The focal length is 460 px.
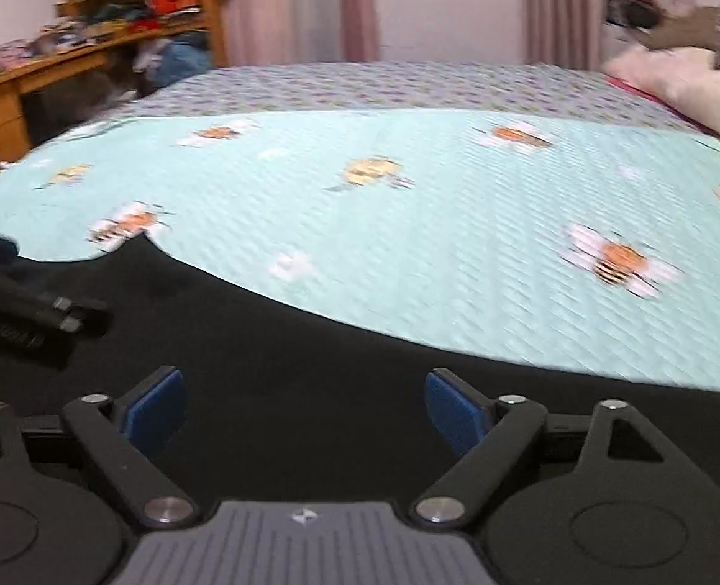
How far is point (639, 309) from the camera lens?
339 millimetres

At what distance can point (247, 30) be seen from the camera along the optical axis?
2.17 m

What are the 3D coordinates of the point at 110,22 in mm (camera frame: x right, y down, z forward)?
(-1230, -1361, 1776)

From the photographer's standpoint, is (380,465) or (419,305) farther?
(419,305)

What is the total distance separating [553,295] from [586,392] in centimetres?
10.9

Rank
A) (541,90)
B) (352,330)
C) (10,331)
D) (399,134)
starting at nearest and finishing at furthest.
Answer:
(10,331), (352,330), (399,134), (541,90)

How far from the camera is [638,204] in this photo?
493mm

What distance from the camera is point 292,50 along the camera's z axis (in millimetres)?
2208

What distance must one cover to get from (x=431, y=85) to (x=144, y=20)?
184.8 cm

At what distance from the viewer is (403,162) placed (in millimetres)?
608

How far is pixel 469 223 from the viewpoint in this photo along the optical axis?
46.5cm

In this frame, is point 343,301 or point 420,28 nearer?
point 343,301

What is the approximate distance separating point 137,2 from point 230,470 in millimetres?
2669

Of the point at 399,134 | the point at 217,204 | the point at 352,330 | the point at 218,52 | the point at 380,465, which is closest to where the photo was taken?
the point at 380,465

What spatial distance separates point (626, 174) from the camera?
0.57m

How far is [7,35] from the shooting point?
1.50 m

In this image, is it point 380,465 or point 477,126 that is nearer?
point 380,465

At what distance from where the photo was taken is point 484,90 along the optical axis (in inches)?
38.85

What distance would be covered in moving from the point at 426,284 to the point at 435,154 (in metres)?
0.31

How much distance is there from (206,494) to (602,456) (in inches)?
8.22

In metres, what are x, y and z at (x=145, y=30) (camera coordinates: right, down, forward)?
(-1.093, -1.368, 1.924)

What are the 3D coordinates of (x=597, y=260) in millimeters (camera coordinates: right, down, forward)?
(229, -27, 400)

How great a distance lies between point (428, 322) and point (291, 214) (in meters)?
0.23
